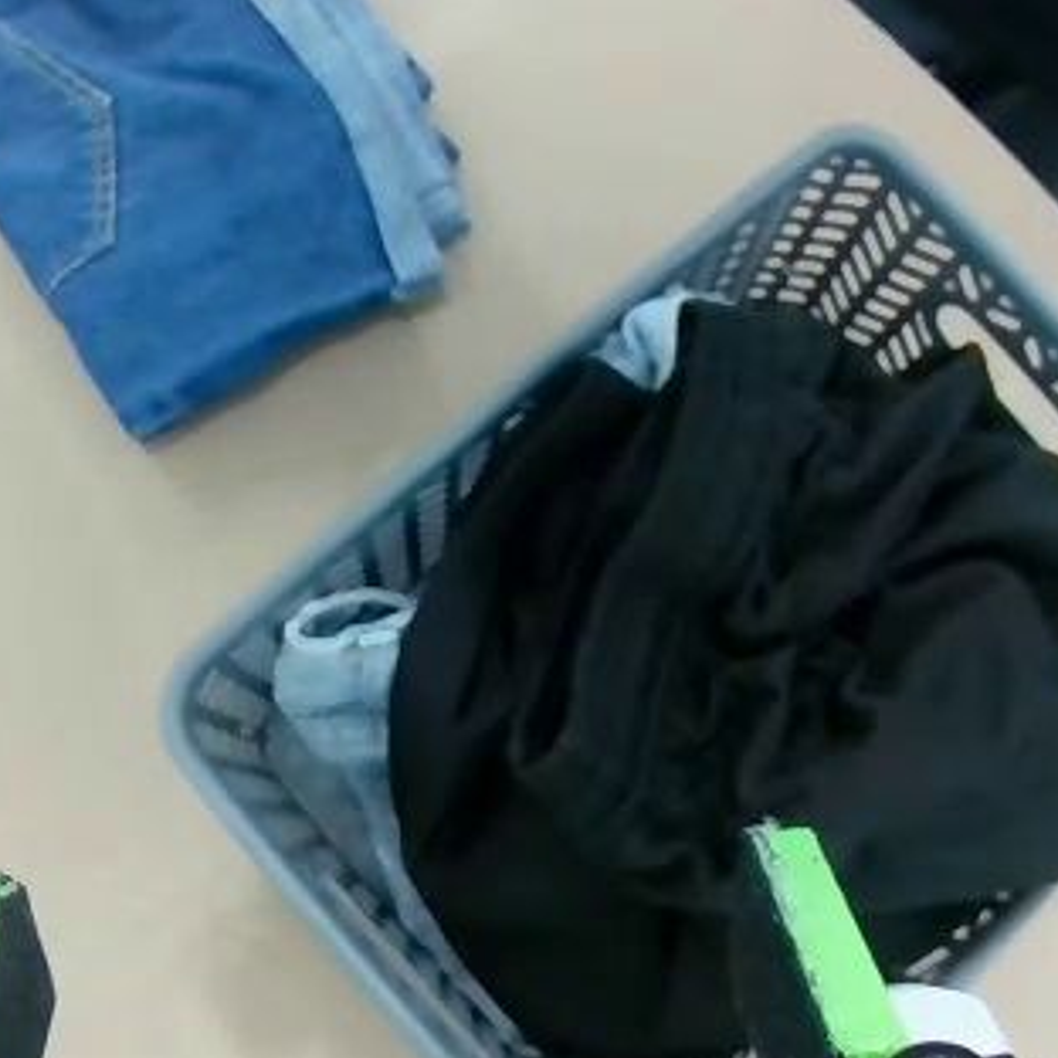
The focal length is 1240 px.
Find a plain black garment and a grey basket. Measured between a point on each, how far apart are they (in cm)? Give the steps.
Plain black garment: pixel (788, 588), depth ≈ 33.8 cm
Grey basket: pixel (846, 235), depth ≈ 42.7 cm
Gap across the image ≈ 13.7 cm
Depth gap = 42.7 - 33.8 = 8.9 cm
Total distance = sqrt(gap across the image^2 + depth gap^2) = sqrt(13.7^2 + 8.9^2) = 16.3 cm
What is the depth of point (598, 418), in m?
0.355
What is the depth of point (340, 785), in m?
0.441
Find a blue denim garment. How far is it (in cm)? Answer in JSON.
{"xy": [334, 666], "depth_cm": 36.7}
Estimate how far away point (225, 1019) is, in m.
0.435
